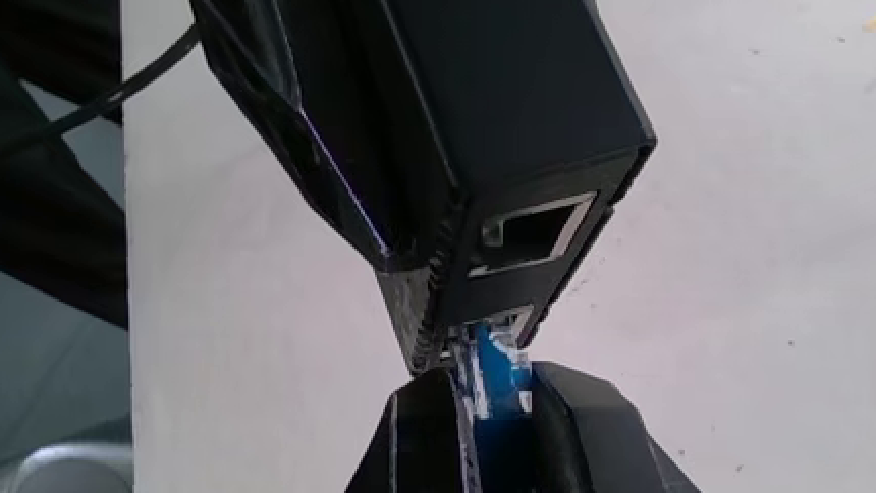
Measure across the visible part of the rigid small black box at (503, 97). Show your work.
True size ≈ 2.2 cm
Endpoints: (385, 115), (625, 79)
Size in pixels = sqrt((625 - 385)^2 + (115 - 79)^2) = 243 px
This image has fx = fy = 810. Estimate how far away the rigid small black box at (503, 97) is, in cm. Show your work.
Depth = focal length * true size / size in pixels = 810 * 2.2 / 243 = 7.3 cm
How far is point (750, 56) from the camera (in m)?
0.239
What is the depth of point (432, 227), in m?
0.075
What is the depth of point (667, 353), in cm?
21.0
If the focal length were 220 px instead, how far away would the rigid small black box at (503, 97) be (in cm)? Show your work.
Depth = focal length * true size / size in pixels = 220 * 2.2 / 243 = 2.0 cm
